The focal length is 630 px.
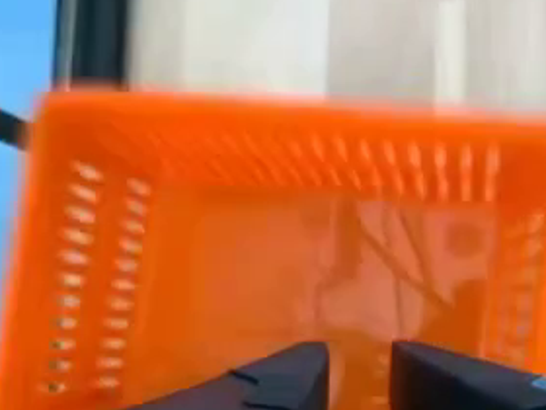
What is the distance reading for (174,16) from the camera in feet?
1.073

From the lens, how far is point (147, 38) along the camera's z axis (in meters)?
0.330

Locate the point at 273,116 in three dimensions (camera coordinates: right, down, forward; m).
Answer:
(0.001, -0.027, 0.200)

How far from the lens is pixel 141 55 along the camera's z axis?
12.96 inches

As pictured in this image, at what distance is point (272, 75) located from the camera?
0.304 m

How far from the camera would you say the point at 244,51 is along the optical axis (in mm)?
311

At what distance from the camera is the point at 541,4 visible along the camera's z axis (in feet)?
0.882

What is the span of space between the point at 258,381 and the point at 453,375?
24 mm

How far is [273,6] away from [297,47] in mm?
25

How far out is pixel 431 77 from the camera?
27.9cm

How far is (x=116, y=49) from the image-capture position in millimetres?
335

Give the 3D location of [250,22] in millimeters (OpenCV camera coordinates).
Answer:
(-10, -87, 313)

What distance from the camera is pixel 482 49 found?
274 millimetres

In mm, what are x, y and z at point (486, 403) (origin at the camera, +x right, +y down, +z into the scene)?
(24, 22, 67)

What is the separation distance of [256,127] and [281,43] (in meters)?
0.112
